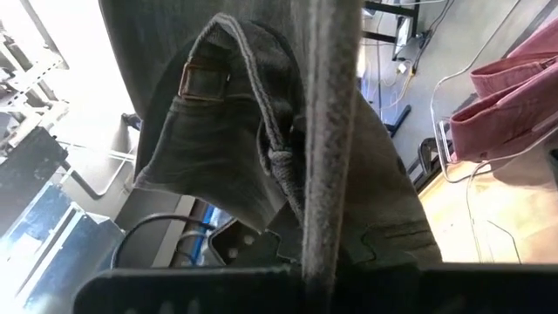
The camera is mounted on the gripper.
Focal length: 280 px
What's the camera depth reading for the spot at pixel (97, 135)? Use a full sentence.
The camera sees the spot at pixel (97, 135) at a depth of 3.24 meters.
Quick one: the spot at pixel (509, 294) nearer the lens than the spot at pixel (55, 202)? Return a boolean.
true
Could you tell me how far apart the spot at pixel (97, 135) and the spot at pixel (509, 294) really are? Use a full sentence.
Measured point to point, the spot at pixel (97, 135) and the spot at pixel (509, 294) are 3.89 meters apart.
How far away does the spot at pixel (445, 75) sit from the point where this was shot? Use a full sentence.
In this image, the depth of the spot at pixel (445, 75) is roughly 2.52 meters.
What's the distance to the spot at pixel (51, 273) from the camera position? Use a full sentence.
In camera coordinates, the spot at pixel (51, 273) has a depth of 2.69 meters.
